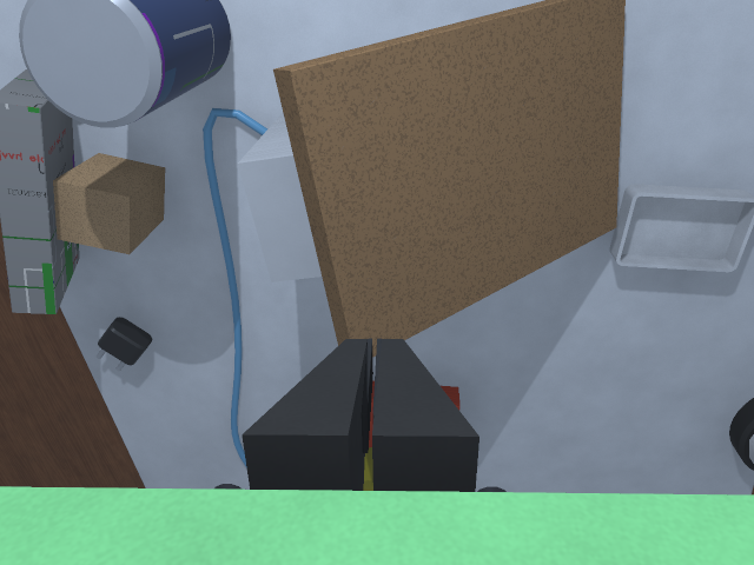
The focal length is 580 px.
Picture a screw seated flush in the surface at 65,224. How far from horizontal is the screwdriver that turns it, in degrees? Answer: 90 deg
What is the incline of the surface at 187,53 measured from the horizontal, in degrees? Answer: 90 deg
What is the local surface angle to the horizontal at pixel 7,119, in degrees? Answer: 17 deg
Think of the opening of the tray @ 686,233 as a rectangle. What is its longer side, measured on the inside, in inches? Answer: 3in
